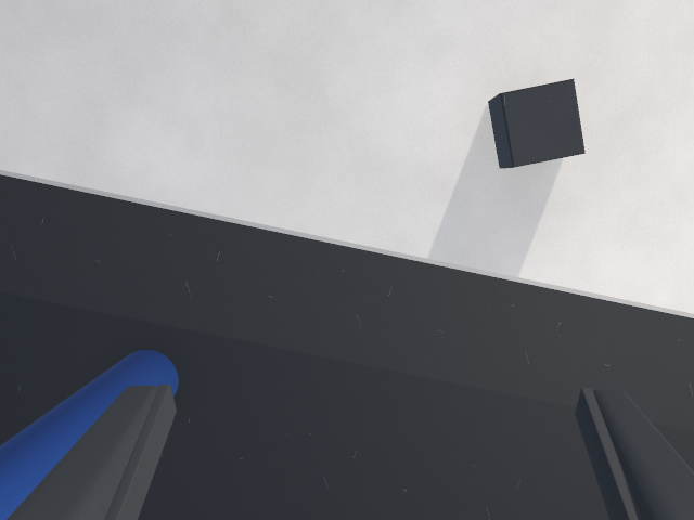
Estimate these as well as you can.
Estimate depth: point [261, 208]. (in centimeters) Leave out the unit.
24.2
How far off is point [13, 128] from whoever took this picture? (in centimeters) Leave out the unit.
24.3
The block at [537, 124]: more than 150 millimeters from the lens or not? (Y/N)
Y
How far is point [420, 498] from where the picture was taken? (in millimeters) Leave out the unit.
942
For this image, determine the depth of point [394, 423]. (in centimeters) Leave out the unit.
92.8
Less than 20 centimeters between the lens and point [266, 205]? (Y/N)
N
